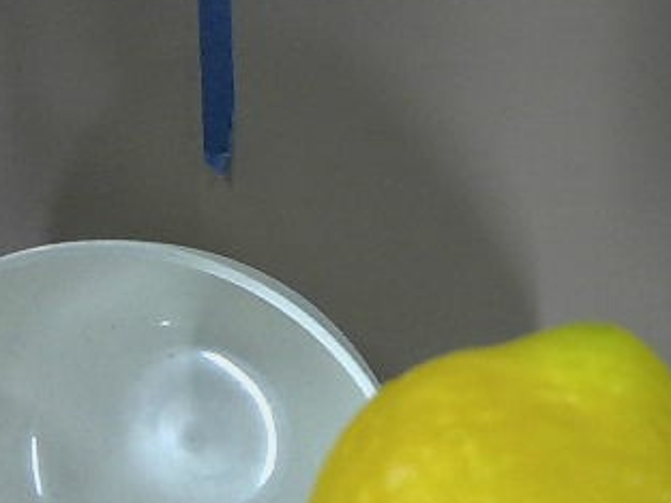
The estimated depth of the spot at pixel column 264, row 418 from the camera is thirty-two centimetres.
The camera is separated from the spot at pixel column 476, row 200 by thirty centimetres.
The spot at pixel column 380, row 354 sits thirty-one centimetres from the camera.
From the viewpoint of this photo, the spot at pixel column 273, row 431 is thirty-two centimetres away.
